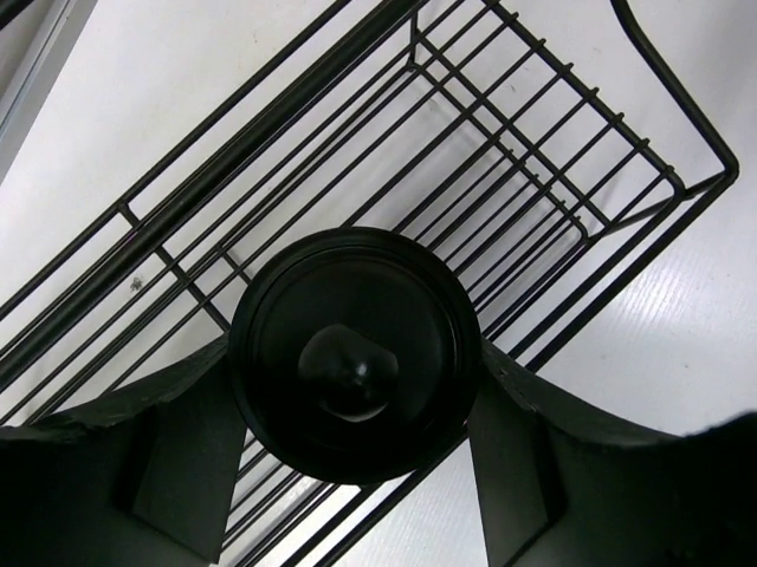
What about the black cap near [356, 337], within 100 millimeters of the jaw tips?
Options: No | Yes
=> Yes
